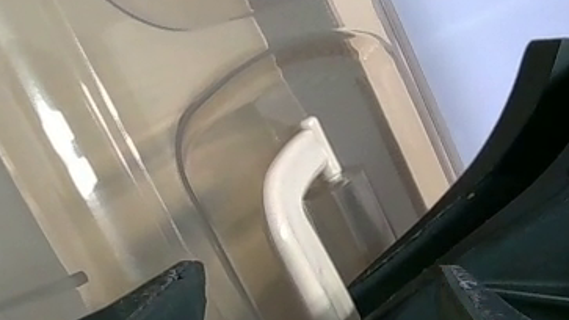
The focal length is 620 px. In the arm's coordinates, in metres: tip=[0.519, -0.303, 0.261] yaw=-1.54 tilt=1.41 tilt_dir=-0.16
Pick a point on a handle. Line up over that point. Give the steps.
Handle: at (306, 234)
Going straight down, the gripper lands at: (233, 300)
Offset right in the picture ~ 0.016 m
Offset up in the picture ~ 0.022 m
Picture right, in the arm's axes = (cos(yaw), sin(yaw)) = (cos(-1.54), sin(-1.54)) = (0.031, -1.000)
Picture up, in the arm's axes = (-sin(yaw), cos(yaw)) = (1.000, 0.031)
Move = offset right * picture right + offset up * picture up = 0.016 * (0.031, -1.000) + 0.022 * (1.000, 0.031) = (0.022, -0.015) m
New position = tip + move = (0.519, -0.303) + (0.022, -0.015) = (0.541, -0.318) m
Length of the move = sqrt(0.022**2 + (-0.015)**2) = 0.027 m
Lined up before moving (within 0.02 m)? 0.027 >= 0.02, so no
